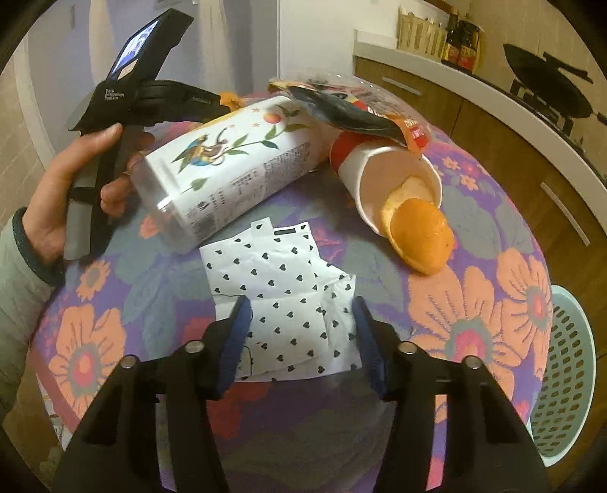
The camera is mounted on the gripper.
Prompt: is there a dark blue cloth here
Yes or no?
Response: No.

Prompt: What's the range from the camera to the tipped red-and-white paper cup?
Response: About 12.3 centimetres.

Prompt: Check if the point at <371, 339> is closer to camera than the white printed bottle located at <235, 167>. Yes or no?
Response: Yes.

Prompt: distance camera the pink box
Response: Not in this picture.

